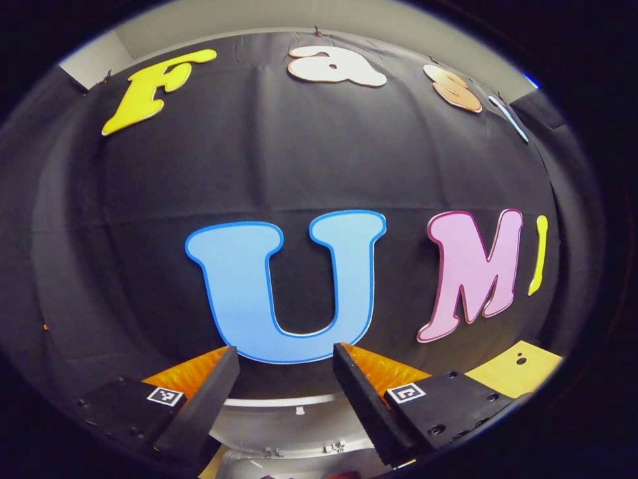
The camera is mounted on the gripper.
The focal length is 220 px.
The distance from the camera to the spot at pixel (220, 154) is 313 millimeters.
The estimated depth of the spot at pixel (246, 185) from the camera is 320 millimeters.
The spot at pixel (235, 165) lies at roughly 317 millimeters from the camera.
